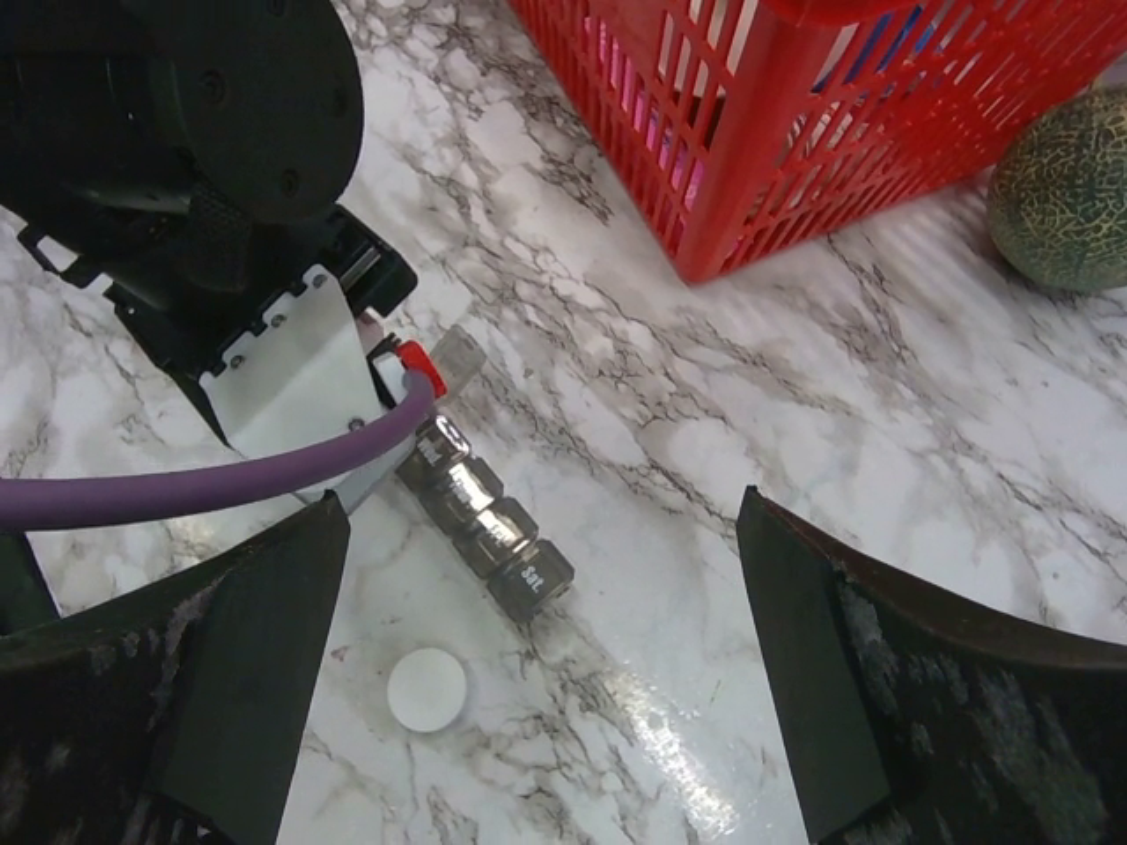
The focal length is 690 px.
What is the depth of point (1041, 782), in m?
0.06
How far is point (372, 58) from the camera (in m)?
0.49
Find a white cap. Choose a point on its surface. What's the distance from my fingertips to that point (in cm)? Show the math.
Where the fingertips would meet: at (539, 517), depth ≈ 14.9 cm
White cap: at (428, 678), depth ≈ 33.7 cm
Forward = object depth − fingertip depth = 33.7 − 14.9 = 18.8 cm
Right of the fingertips ≈ -6.2 cm
Down from the fingertips ≈ 10.4 cm
Total distance = √(forward² + right² + down²) = √(18.8² + (-6.2)² + 10.4²) = 22.4 cm
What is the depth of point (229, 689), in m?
0.10
